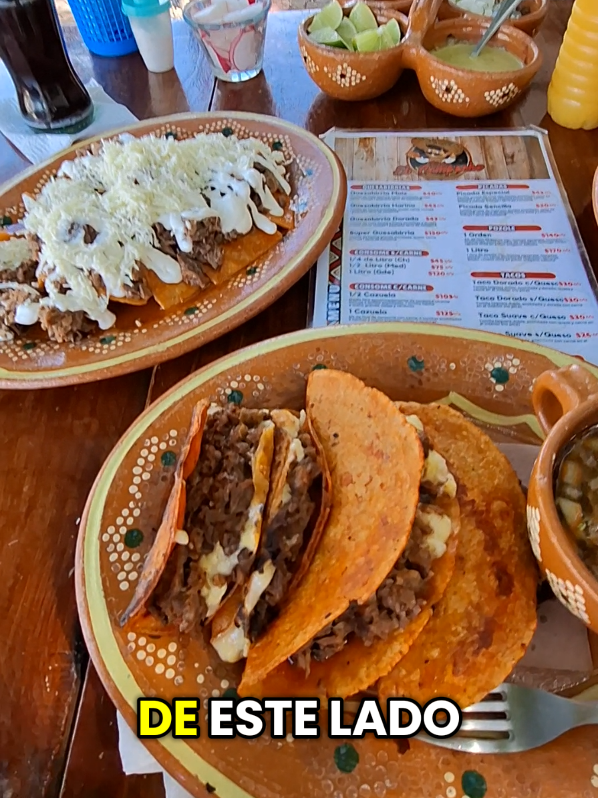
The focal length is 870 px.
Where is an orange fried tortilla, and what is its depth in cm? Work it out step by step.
Pixel: (354, 513)
Opposite edges: (251, 692), (383, 393)
Apparent span = √((383 - 251)² + (692 - 393)²) = 327 px
True span ≈ 14.0 cm
Depth = focal length × true span / apparent span = 870 × 14.0 / 327 = 37.2 cm
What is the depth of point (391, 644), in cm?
35.4
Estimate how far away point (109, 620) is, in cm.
36.7
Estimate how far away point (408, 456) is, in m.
0.373
